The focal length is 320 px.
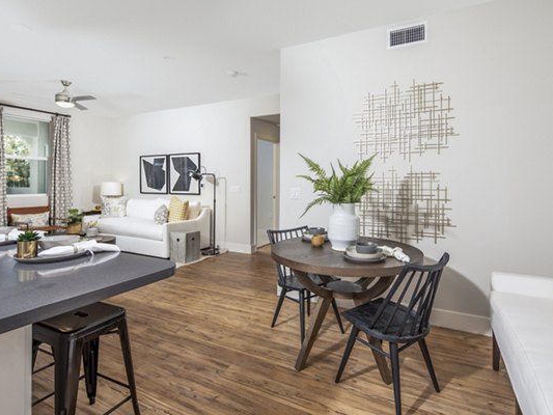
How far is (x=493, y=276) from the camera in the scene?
81.6 inches

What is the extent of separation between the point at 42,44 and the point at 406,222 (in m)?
4.00

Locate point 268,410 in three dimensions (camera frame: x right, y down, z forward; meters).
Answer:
(-0.04, 1.06, 1.67)

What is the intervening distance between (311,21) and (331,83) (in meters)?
0.56

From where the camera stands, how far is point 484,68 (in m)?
2.45

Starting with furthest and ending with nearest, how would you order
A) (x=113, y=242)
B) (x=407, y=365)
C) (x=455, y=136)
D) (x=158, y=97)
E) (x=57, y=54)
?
(x=158, y=97), (x=113, y=242), (x=57, y=54), (x=455, y=136), (x=407, y=365)

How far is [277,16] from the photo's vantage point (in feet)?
8.82

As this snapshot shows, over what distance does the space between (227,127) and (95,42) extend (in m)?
2.56

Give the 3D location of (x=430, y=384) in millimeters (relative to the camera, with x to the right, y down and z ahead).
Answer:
(904, 1041, 1862)

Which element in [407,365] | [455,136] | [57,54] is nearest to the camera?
[407,365]

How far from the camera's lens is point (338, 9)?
8.44ft

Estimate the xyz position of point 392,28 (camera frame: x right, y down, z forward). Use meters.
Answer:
(1.01, -1.55, 2.75)

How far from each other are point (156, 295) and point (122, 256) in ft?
6.94

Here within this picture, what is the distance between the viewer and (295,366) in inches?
80.7

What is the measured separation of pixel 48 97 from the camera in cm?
528

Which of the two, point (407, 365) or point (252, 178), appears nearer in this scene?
point (407, 365)

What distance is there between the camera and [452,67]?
8.35ft

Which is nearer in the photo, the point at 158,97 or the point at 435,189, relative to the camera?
the point at 435,189

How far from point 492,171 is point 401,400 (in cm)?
182

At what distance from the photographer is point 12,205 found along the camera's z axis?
5.67 metres

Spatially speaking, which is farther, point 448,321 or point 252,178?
point 252,178

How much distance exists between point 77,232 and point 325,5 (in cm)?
414

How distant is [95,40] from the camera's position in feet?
10.7
